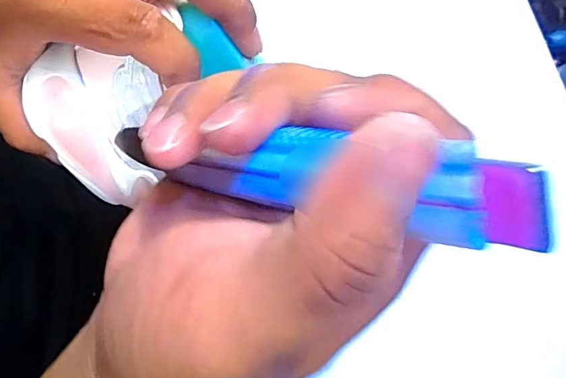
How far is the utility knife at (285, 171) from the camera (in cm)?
15.3
